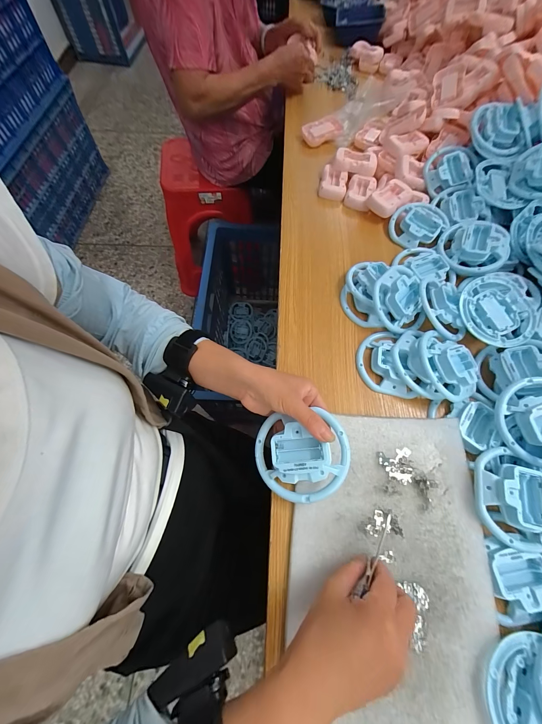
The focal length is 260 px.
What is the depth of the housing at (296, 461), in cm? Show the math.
Edge pixels: (314, 406), (314, 502)
Real size ≈ 10.7 cm
Apparent size = 502 - 406 = 96 px
Depth = focal length × real size / apparent size = 260 × 10.7 / 96 = 29.0 cm
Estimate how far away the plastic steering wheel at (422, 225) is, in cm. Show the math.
Edge pixels: (388, 224), (450, 224)
Real size ≈ 11.3 cm
Apparent size = 450 - 388 = 62 px
Depth = focal length × real size / apparent size = 260 × 11.3 / 62 = 47.4 cm
